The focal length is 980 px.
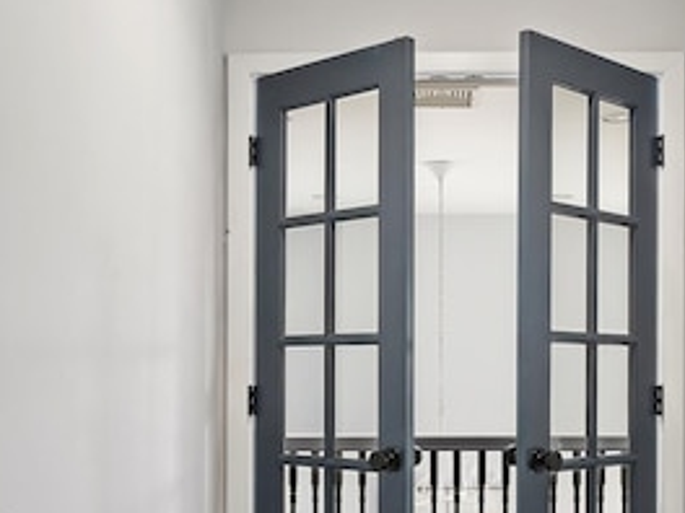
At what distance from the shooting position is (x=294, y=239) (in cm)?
295

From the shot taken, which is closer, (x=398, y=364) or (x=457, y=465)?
(x=398, y=364)

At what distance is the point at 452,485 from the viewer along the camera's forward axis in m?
4.55

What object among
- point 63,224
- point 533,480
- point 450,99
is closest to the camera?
point 63,224

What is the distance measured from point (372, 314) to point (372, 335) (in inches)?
2.4

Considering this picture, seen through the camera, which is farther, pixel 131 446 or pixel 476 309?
pixel 476 309

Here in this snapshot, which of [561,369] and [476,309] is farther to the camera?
[476,309]

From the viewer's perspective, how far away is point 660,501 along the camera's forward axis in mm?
2828

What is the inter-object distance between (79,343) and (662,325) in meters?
1.80

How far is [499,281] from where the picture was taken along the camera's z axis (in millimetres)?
8062

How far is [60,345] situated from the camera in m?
1.73

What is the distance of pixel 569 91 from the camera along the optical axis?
2788 mm

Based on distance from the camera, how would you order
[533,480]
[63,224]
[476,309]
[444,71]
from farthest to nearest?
[476,309]
[444,71]
[533,480]
[63,224]

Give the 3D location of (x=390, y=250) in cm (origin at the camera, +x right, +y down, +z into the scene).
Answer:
(14, -1, 270)

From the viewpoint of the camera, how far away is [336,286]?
284 cm

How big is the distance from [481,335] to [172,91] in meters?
5.81

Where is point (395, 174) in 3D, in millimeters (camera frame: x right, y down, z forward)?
(151, -219, 2717)

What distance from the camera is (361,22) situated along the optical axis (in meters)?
3.10

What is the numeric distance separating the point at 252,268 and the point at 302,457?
0.59m

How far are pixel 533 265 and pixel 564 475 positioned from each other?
71 centimetres

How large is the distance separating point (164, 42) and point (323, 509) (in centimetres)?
133

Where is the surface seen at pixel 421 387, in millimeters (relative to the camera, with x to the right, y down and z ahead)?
(661, 1089, 7987)

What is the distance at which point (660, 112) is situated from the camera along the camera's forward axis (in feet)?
9.76
